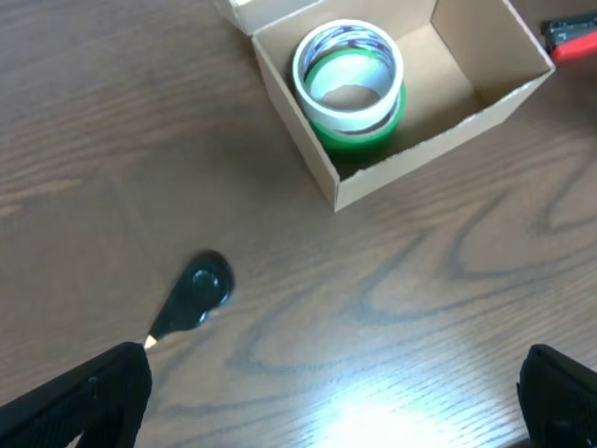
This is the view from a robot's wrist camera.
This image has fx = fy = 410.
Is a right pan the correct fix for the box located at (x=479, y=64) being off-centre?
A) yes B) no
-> A
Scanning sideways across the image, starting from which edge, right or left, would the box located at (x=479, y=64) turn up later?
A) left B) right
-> A
